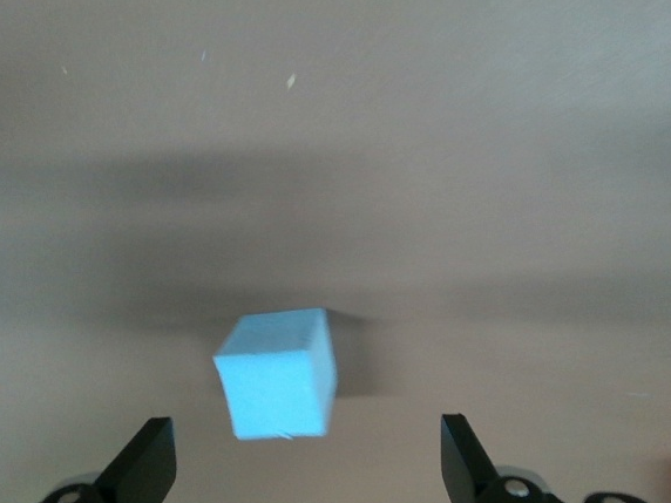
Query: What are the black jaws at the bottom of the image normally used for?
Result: Grasping and holding objects
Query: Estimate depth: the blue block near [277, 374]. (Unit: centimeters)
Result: The blue block near [277, 374] sits about 25.6 cm away.
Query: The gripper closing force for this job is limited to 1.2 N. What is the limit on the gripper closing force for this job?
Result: 1.2 N
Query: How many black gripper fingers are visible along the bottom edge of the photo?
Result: Two
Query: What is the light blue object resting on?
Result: A plain greyish-beige surface
